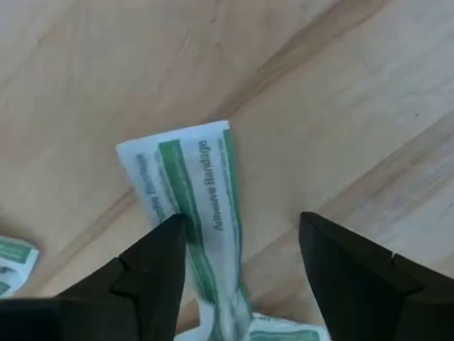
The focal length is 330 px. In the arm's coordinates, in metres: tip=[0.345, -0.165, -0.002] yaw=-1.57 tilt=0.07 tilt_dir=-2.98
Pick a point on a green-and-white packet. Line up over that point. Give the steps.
Green-and-white packet: at (178, 162)
Going straight down, the gripper lands at: (240, 224)
Gap right in the image ≈ -0.019 m
Gap up in the image ≈ 0.022 m
Image right, in the arm's axes = (cos(yaw), sin(yaw)) = (cos(-1.57), sin(-1.57)) = (0.001, -1.000)
Image up, in the arm's axes = (-sin(yaw), cos(yaw)) = (1.000, 0.001)
Move = gap right × image right + gap up × image up = -0.019 × (0.001, -1.000) + 0.022 × (1.000, 0.001) = (0.022, 0.019) m
Target = tip + move = (0.345, -0.165) + (0.022, 0.019) = (0.367, -0.146) m
Length of the move = √(0.022² + 0.019²) = 0.029 m
Lined up already (within 0.02 m)? 0.029 ≥ 0.02, so no
